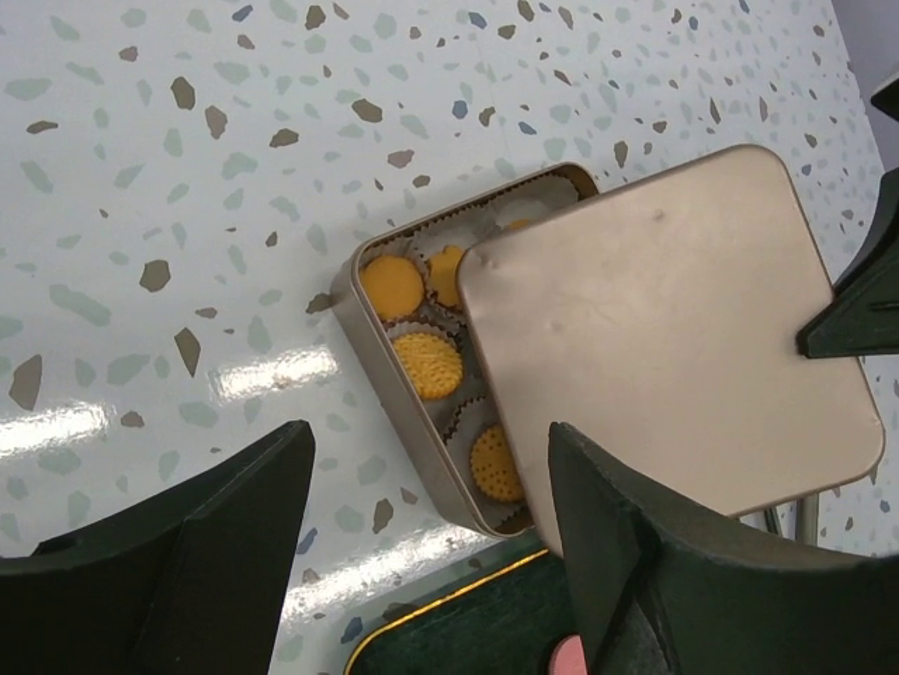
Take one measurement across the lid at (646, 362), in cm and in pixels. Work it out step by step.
Real size ≈ 17.6 cm
Endpoints: (501, 412), (828, 301)
Apparent size = √((828 - 501)² + (412 - 301)²) = 345 px
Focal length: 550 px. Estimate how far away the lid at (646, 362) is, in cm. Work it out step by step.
Distance from the camera = focal length × real size / apparent size = 550 × 17.6 / 345 = 28.1 cm
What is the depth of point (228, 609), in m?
0.091
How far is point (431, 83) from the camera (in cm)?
39.3
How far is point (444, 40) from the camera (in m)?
0.403
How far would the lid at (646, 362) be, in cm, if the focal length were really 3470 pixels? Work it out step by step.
Distance from the camera = focal length × real size / apparent size = 3470 × 17.6 / 345 = 177.0 cm
